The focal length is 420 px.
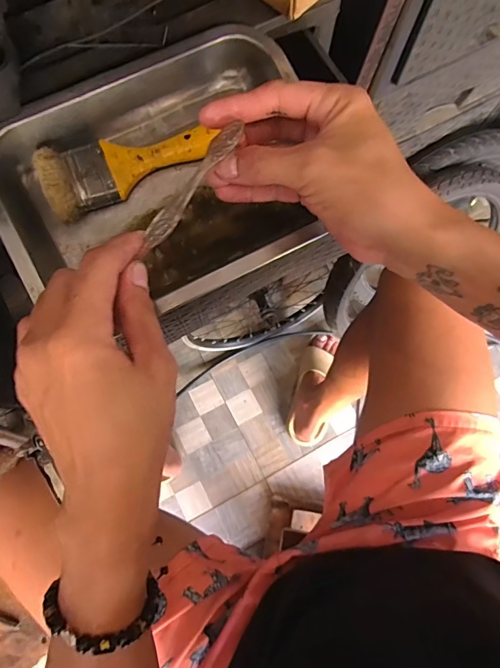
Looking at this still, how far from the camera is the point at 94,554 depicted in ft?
0.75

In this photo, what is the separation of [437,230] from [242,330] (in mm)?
814

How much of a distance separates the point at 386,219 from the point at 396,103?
0.42 meters

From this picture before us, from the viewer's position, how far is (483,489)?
18.30 inches

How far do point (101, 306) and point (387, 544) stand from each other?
15.32 inches

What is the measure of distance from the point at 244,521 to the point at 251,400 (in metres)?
0.28

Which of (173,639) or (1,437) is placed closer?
(1,437)

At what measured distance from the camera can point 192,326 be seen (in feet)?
1.32

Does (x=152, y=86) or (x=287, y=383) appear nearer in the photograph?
(x=152, y=86)

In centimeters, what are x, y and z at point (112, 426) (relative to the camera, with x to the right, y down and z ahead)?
(-6.9, 4.6, 21.2)

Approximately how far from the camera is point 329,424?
3.378ft

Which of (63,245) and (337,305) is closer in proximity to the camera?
(63,245)

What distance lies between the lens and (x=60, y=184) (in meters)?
0.33

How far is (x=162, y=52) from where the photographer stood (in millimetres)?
336

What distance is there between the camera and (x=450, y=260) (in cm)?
24.5

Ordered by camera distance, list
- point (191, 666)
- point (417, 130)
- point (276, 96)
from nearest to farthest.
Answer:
point (276, 96)
point (191, 666)
point (417, 130)

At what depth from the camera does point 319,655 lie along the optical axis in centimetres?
31.5

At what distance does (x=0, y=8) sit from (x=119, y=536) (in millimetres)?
356

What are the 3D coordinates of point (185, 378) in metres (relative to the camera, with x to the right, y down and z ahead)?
(-0.163, 0.112, 1.061)

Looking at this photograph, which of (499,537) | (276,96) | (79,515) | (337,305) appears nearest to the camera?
(79,515)

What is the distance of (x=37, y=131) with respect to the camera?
32.9 centimetres

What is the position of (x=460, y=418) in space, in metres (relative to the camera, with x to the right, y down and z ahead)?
(0.239, 0.095, 0.477)

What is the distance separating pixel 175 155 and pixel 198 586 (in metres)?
0.44
